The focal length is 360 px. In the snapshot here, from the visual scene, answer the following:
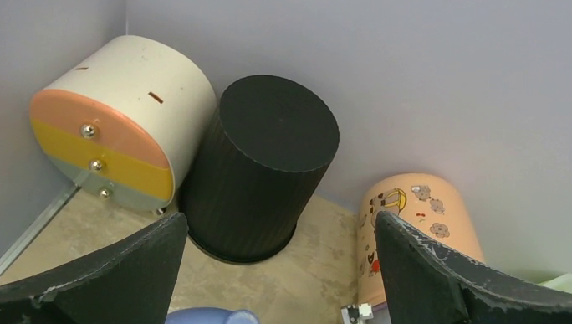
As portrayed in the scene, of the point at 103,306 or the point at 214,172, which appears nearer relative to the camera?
the point at 103,306

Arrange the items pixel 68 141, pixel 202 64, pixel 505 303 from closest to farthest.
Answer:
pixel 505 303, pixel 68 141, pixel 202 64

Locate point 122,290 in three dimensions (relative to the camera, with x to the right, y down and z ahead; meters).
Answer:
(-0.041, 0.032, 0.092)

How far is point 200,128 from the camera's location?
585mm

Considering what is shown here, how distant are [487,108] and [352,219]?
1.211 feet

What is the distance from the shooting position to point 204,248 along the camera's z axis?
648mm

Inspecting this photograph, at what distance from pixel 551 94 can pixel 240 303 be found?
59.5 centimetres

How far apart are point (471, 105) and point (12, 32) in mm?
633

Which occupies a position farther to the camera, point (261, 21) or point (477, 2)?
point (261, 21)

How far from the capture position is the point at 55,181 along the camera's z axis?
63.4 cm

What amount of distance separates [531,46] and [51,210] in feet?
2.57

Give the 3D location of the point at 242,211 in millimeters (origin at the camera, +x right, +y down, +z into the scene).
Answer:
(-64, 74, 547)

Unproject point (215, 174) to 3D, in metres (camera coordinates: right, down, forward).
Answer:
(-0.102, 0.018, 0.529)

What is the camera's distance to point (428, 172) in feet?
2.24

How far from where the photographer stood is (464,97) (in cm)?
55.5

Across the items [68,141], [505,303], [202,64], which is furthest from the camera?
[202,64]

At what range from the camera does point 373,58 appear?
1.812 feet

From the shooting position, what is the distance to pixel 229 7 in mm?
558

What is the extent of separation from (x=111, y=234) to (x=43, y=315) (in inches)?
24.54

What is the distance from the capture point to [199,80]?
1.928 ft

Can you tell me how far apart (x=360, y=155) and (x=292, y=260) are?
0.799 feet

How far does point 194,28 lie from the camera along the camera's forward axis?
603mm

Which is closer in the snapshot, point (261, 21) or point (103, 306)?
point (103, 306)
